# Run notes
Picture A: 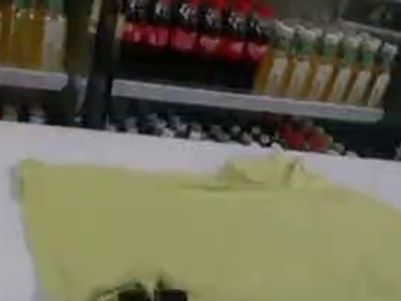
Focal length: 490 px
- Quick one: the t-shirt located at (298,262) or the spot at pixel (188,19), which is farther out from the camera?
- the spot at pixel (188,19)
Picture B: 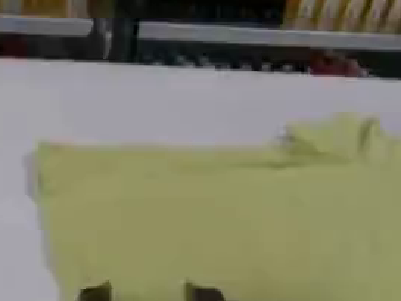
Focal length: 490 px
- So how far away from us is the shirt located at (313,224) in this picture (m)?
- roughly 0.433 m
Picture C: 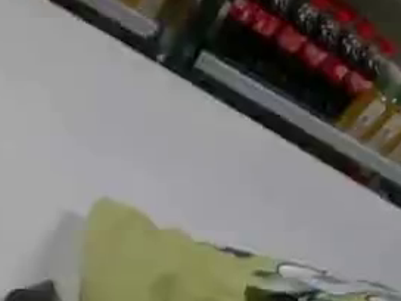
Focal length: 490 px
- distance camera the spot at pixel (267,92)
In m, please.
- roughly 1.187 m
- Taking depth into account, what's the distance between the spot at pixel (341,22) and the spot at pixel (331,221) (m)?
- roughly 0.776 m
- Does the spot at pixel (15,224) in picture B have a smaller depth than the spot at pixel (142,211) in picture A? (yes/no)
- yes
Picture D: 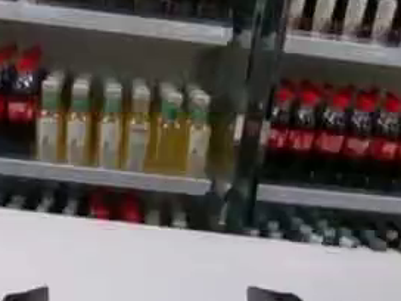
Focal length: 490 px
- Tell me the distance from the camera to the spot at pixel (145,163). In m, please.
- roughly 1.191 m
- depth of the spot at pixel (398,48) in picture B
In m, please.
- roughly 1.552 m
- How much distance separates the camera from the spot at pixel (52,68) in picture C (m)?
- roughly 0.417 m
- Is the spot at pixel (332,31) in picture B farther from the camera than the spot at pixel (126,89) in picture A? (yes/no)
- yes
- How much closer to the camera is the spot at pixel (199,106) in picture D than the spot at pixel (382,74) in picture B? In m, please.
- 0.522 m
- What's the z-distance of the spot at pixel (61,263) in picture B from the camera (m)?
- roughly 0.322 m
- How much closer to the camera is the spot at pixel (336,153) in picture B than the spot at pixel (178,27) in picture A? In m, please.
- 0.670 m
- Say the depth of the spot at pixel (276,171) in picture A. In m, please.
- roughly 0.736 m
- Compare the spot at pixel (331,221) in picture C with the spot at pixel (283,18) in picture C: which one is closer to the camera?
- the spot at pixel (331,221) in picture C
